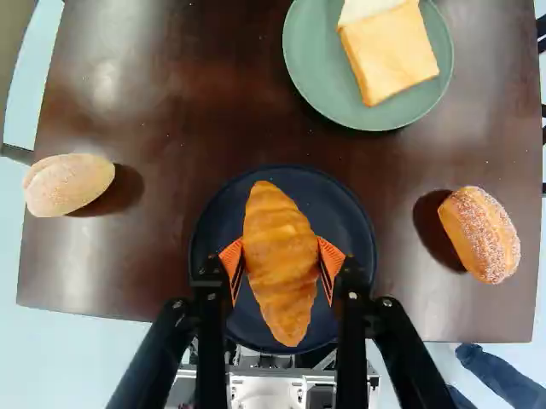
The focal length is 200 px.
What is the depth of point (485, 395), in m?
1.014
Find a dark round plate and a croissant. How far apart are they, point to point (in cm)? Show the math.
Dark round plate: pixel (338, 219), depth ≈ 29.7 cm
Croissant: pixel (279, 239), depth ≈ 15.9 cm
Offset across the image ≈ 8.5 cm
Depth offset = 29.7 - 15.9 = 13.8 cm
Total distance = sqrt(offset across the image^2 + depth offset^2) = sqrt(8.5^2 + 13.8^2) = 16.2 cm
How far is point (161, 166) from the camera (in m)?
0.295
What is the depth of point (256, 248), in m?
0.160
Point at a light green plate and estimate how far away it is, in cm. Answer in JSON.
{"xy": [317, 63], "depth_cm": 30.2}
